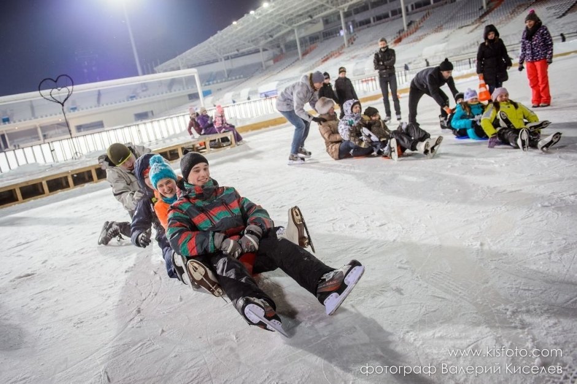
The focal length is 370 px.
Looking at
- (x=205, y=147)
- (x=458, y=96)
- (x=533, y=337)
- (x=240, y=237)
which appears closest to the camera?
(x=533, y=337)

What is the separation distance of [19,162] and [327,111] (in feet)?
29.1

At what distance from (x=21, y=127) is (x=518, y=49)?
31.2 metres

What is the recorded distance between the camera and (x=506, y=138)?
4180mm

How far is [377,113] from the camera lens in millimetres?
4984

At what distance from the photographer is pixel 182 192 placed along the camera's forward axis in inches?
92.6

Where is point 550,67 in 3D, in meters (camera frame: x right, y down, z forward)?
(7.61, -3.61, 10.84)

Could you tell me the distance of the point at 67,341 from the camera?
80.6 inches

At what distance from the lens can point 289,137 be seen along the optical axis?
29.6ft

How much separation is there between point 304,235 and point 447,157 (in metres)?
2.73

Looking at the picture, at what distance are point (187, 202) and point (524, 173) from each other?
2.90 m

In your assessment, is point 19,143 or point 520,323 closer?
point 520,323

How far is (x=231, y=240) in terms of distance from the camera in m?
2.05

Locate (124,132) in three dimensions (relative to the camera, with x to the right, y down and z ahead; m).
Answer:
(-5.06, -1.85, 11.54)

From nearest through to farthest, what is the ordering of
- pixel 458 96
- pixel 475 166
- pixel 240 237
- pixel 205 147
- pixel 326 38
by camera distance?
1. pixel 240 237
2. pixel 475 166
3. pixel 458 96
4. pixel 205 147
5. pixel 326 38

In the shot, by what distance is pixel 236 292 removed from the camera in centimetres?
181

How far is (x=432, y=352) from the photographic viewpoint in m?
1.44

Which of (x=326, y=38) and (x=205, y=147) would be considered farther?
(x=326, y=38)

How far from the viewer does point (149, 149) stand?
386 cm

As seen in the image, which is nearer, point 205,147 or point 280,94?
point 280,94

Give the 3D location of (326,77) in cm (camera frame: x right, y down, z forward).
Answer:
(70, -209, 682)

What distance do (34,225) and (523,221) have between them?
5.50 metres

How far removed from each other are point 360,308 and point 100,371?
1.26m
